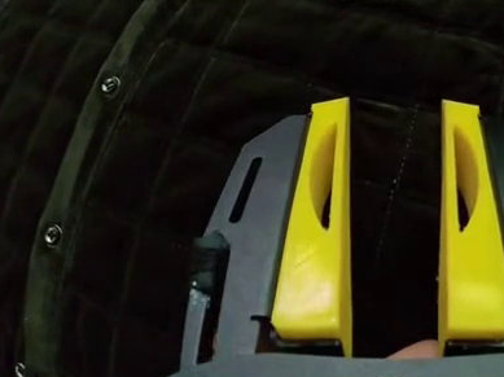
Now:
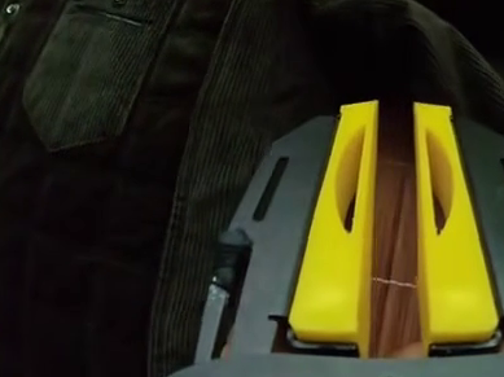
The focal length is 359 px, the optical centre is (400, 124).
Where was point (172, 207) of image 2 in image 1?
out of view
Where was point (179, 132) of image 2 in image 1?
out of view
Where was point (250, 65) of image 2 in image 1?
out of view
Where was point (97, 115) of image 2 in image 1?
out of view
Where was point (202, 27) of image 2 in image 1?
out of view
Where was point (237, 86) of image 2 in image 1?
out of view
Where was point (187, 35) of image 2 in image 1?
out of view
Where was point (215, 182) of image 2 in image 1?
out of view
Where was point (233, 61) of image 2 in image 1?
out of view
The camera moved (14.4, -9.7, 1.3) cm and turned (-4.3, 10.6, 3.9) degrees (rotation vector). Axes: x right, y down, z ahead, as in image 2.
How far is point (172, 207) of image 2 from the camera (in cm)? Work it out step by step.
Same point in image 1: out of view, so can't triangulate
Depth ≈ 17.0 cm
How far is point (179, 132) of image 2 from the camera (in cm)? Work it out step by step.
Same point in image 1: out of view, so can't triangulate
Depth ≈ 18.2 cm
